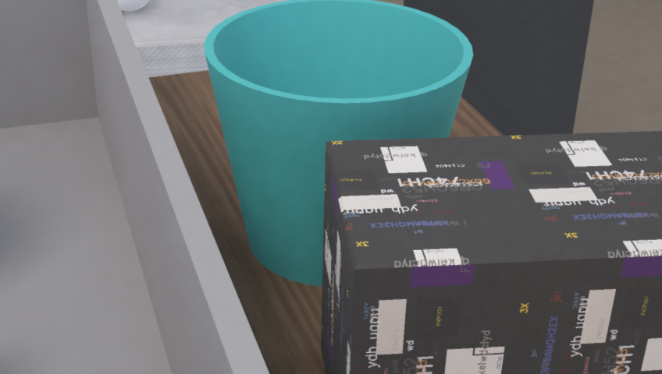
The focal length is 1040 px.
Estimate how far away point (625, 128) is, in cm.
242.9
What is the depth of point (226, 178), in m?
0.418
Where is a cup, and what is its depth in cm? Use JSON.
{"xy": [301, 126], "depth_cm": 31.3}
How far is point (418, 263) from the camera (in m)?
0.239
